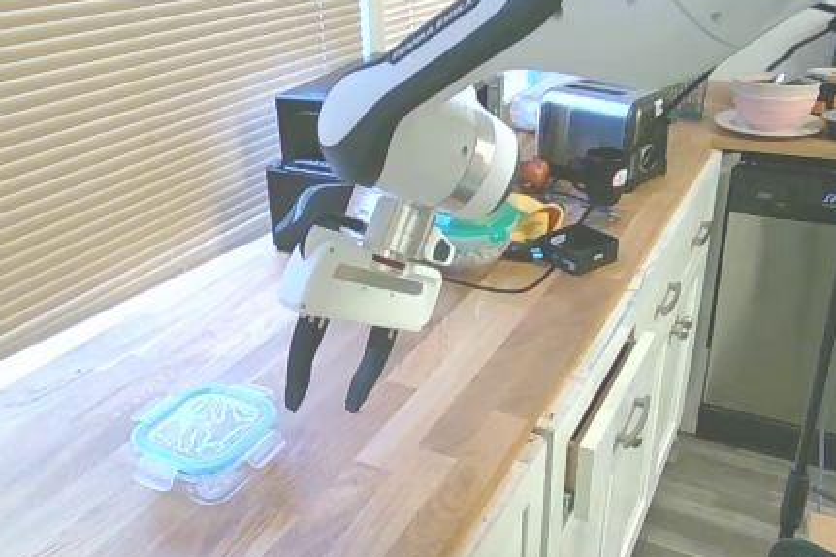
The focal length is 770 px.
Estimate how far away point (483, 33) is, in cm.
50.7
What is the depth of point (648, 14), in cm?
46.0
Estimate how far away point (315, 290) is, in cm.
69.8
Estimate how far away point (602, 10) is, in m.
0.472
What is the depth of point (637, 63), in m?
0.487
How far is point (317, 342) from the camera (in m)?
0.733
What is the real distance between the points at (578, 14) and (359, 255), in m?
0.319
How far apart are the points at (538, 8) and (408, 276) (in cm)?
35.8
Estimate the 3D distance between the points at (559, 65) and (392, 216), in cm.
25.5
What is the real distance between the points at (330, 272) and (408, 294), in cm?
12.1
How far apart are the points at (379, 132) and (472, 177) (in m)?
0.096
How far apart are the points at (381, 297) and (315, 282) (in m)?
0.096
